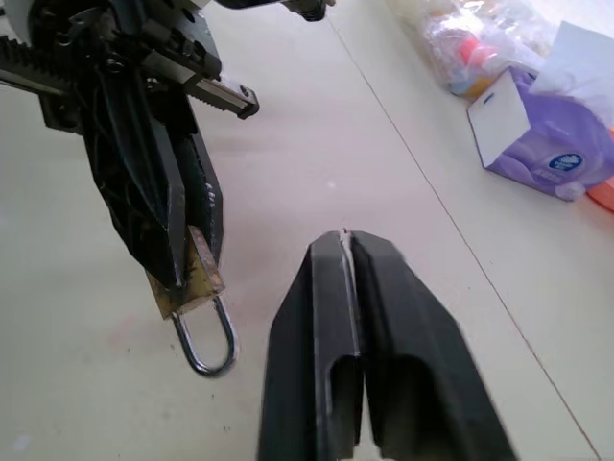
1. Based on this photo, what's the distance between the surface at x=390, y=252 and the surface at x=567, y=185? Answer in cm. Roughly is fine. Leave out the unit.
34
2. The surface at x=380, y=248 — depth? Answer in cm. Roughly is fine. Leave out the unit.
8
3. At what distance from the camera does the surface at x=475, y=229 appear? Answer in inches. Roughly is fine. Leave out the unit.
12
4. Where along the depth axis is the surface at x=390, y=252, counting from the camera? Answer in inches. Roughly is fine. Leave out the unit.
3
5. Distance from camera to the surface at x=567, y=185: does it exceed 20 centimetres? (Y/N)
Y.
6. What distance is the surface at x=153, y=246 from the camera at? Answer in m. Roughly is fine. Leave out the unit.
0.10
